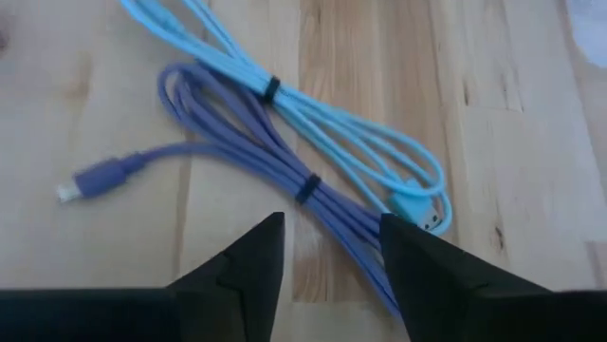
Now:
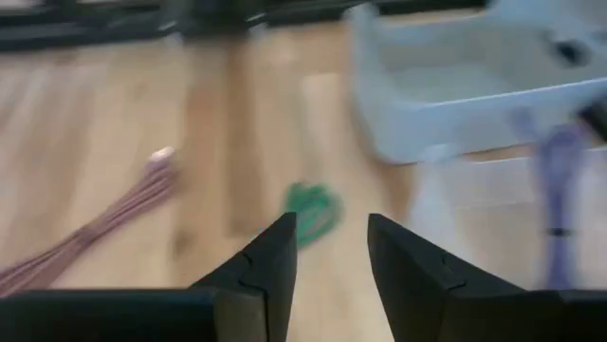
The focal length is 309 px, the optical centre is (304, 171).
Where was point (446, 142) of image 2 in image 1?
out of view
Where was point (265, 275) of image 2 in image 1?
on the gripper
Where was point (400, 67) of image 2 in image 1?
out of view
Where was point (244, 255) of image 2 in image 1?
on the gripper
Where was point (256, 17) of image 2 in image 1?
out of view
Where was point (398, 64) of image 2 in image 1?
out of view
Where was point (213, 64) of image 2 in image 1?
out of view
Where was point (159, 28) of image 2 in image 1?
out of view
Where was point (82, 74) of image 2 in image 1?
out of view
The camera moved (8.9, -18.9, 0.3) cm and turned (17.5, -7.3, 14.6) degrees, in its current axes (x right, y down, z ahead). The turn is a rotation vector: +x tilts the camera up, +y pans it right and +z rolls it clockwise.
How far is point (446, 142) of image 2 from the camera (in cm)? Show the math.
Match in image 1: out of view, so can't triangulate
Estimated depth: about 25.5 cm
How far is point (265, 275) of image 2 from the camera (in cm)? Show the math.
Match in image 1: it moves with the camera, so can't triangulate
Estimated depth: about 6.3 cm
